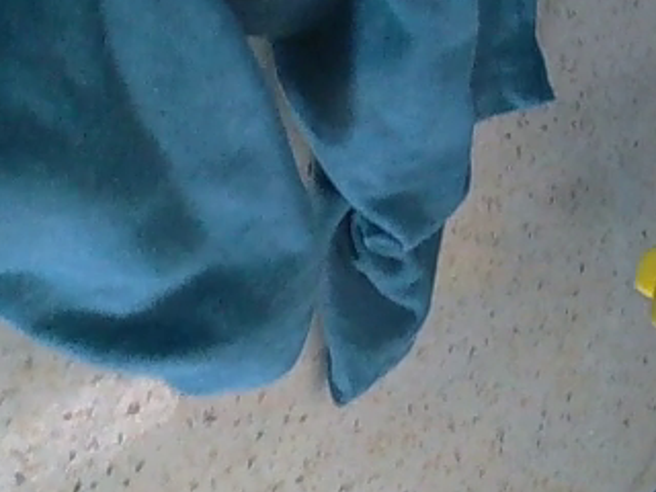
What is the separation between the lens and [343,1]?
17.2cm

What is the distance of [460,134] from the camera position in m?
0.21

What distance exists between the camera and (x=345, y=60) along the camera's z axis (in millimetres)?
181

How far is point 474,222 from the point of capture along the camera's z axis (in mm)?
277

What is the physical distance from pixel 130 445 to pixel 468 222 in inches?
5.34

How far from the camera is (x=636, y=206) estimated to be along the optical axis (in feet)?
1.15

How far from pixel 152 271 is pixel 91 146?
0.04 metres

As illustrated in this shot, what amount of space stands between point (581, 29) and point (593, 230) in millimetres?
83

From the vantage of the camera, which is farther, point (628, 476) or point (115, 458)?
point (628, 476)

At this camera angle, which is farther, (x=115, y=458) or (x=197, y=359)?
(x=115, y=458)

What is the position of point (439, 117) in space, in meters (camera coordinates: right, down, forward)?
(0.027, -0.031, 0.194)

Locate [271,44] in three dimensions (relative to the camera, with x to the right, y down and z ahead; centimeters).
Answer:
(-1.4, -5.1, 20.2)

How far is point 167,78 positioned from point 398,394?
0.546 feet

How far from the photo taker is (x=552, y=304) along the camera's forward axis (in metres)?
0.32

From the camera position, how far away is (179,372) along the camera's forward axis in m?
0.17

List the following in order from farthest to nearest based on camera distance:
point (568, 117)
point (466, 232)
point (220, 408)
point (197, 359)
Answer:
1. point (568, 117)
2. point (466, 232)
3. point (220, 408)
4. point (197, 359)

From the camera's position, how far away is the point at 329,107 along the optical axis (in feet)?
0.63

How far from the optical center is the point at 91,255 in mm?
135

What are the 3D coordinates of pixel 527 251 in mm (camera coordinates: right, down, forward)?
(76, 2, 302)

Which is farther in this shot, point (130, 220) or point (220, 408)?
point (220, 408)

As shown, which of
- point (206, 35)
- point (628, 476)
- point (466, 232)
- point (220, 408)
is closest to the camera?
point (206, 35)

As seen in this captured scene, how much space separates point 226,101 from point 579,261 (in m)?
0.22

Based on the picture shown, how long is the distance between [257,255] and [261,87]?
37 mm
